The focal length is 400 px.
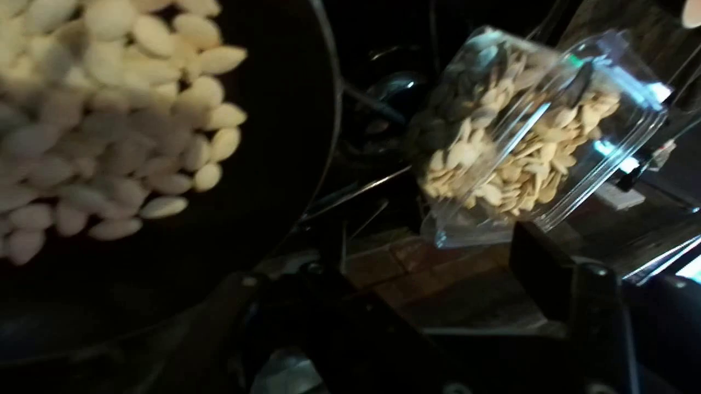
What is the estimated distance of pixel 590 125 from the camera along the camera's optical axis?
27.0 centimetres

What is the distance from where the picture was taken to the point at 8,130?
138 millimetres

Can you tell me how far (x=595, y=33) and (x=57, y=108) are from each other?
0.456 m

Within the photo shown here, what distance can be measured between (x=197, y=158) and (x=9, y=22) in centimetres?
8.0

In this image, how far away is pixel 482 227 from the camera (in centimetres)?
29.0

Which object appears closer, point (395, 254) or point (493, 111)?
point (493, 111)

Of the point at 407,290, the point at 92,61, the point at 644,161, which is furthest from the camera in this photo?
the point at 644,161

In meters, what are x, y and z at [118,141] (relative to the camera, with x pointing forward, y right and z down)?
(0.159, -0.093, -0.022)

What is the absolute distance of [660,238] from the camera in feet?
1.991

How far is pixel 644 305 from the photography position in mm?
113

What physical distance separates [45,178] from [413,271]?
381 millimetres

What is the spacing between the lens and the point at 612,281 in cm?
11.4

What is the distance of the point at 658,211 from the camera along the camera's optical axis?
29.35 inches

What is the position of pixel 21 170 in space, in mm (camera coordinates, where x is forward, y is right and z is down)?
(150, -124, -10)

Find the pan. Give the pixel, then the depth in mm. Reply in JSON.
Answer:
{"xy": [279, 169], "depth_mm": 192}

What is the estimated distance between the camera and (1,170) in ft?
0.480

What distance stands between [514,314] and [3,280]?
412 mm

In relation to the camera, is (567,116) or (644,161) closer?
(567,116)

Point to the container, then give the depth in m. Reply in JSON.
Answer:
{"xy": [607, 158], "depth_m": 0.284}
